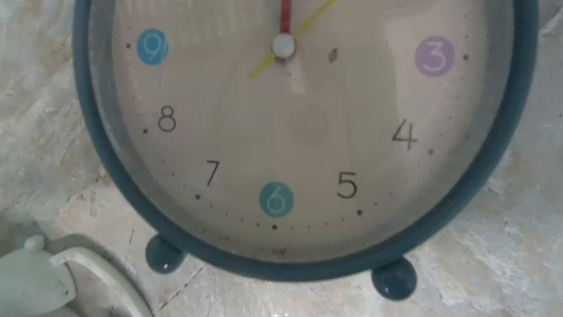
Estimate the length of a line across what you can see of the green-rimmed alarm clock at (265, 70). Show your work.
Physical span ≈ 14.2 cm
Opposite edges: (75, 70), (532, 70)
Span in the image = 532 − 75 = 457 px
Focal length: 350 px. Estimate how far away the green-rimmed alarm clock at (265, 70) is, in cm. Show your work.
Depth = focal length × physical span / span in the image = 350 × 14.2 / 457 = 10.9 cm
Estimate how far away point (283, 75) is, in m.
0.120
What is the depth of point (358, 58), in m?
0.115
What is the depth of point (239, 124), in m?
0.122
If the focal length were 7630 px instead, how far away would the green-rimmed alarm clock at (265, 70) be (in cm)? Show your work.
Depth = focal length × physical span / span in the image = 7630 × 14.2 / 457 = 237.1 cm
